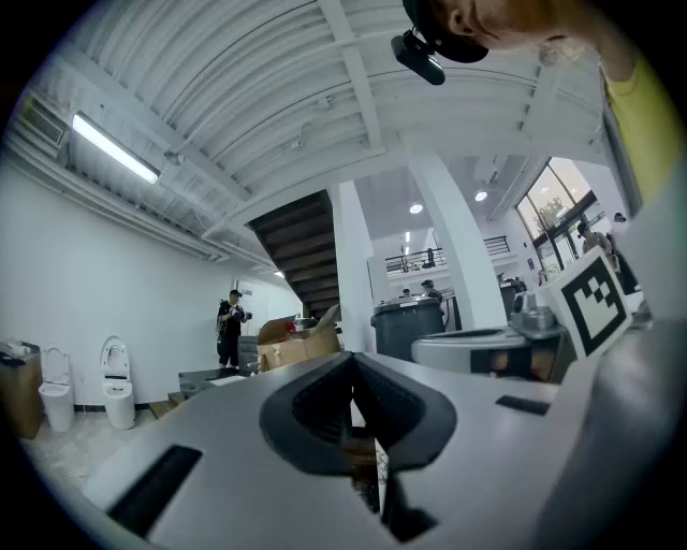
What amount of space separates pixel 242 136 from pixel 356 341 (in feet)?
7.020

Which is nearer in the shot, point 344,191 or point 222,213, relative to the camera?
point 344,191

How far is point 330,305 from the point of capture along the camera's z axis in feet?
10.542

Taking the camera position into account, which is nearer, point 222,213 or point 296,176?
point 296,176

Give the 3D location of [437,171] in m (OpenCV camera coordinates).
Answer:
(0.733, -0.828, 1.067)

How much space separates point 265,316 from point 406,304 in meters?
3.605

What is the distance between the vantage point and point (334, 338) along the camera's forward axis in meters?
1.410

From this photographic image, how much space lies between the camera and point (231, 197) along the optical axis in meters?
1.592

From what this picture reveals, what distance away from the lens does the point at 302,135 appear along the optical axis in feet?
4.047

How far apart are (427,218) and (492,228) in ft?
12.024

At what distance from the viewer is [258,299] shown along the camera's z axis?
3.592 meters

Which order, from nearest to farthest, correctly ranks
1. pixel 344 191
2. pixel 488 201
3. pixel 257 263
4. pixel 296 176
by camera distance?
pixel 296 176 < pixel 344 191 < pixel 257 263 < pixel 488 201

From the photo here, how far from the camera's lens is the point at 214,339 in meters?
2.341

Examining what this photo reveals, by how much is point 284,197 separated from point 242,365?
196.8 centimetres

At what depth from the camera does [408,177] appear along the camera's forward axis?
4.256 meters

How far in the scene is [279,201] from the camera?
1767 mm

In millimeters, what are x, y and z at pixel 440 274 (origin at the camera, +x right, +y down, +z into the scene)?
(4099, -14, 6432)

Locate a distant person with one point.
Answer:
[231,328]
